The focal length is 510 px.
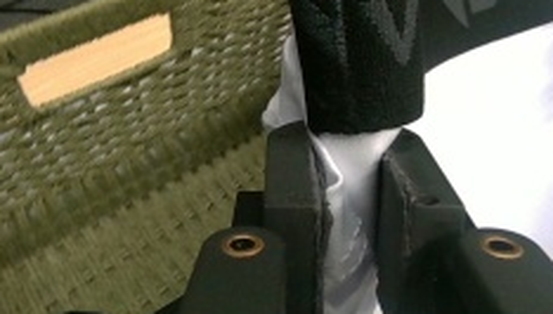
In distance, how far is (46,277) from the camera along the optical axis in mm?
282

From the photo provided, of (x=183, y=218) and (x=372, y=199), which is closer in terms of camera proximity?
(x=372, y=199)

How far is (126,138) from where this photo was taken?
0.315 metres

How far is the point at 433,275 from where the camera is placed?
78 millimetres

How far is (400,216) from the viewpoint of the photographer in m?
0.079

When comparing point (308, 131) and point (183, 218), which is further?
point (183, 218)

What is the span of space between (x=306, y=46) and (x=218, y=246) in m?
0.037

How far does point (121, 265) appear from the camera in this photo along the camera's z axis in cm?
28.8

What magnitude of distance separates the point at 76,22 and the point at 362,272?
0.640 feet

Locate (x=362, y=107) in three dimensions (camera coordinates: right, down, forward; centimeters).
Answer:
(1.5, -0.8, 8.6)

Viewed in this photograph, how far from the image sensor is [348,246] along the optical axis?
93 millimetres

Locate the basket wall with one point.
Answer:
[95, 55]

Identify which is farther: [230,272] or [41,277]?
[41,277]

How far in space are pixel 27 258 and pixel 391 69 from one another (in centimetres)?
26.4

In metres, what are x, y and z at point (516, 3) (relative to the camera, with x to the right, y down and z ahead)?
(0.070, -0.045, 0.144)

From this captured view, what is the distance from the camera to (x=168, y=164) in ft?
1.071

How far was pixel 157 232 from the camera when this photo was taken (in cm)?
30.1

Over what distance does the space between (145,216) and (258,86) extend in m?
0.118
